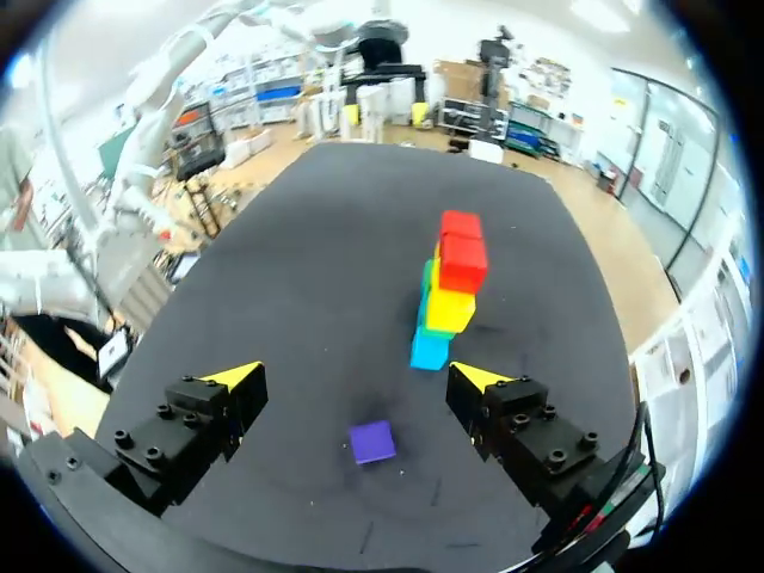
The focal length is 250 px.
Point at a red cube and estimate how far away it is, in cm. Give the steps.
Position in the image: (462, 256)
Edge pixels: (462, 291), (465, 237)
Span in pixels = √((465 − 462)² + (291 − 237)²) = 54 px
Real span ≈ 3.8 cm
Distance = focal length × real span ÷ span in pixels = 250 × 3.8 ÷ 54 = 17.6 cm
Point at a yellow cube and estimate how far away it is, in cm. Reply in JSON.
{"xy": [449, 307], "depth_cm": 17.3}
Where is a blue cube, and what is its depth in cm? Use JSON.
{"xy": [427, 349], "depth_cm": 21.2}
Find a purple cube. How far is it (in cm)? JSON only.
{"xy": [373, 444], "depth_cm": 15.6}
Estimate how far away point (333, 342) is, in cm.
24.8
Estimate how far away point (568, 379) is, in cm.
19.6
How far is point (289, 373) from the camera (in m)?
0.225
